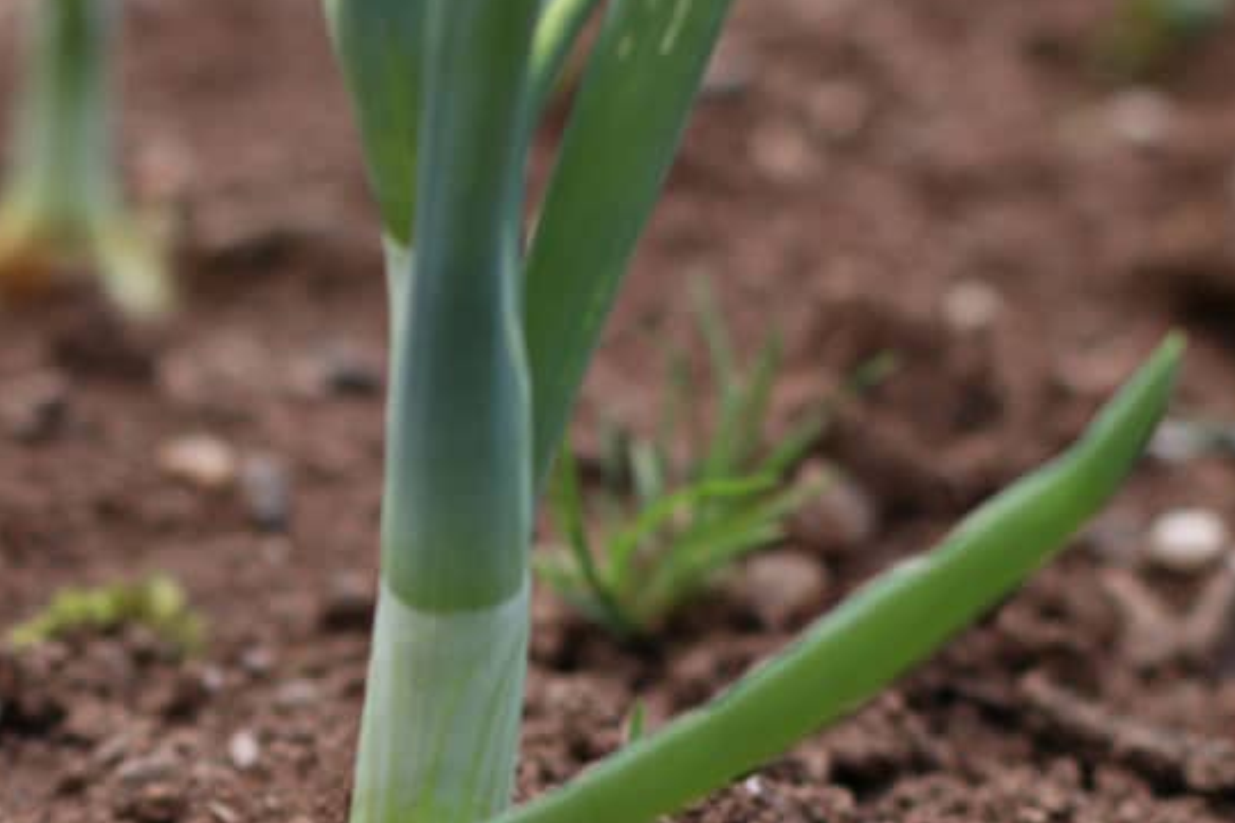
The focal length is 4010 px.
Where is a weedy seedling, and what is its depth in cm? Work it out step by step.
Pixel: (683, 491)
Opposite edges: (578, 610), (871, 363)
Size in pixels = √((871 − 578)² + (610 − 363)²) = 383 px
Physical size ≈ 5.0 cm
Depth = focal length × physical size / size in pixels = 4010 × 5.0 / 383 = 52.3 cm
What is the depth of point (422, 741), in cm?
39.8
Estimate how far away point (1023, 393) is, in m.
0.611
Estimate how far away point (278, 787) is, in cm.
49.0
